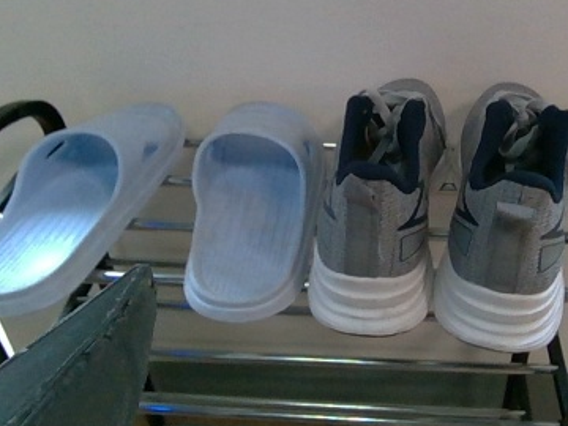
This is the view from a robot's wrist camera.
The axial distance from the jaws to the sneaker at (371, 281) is 236 mm.
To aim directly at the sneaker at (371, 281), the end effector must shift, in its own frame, down.
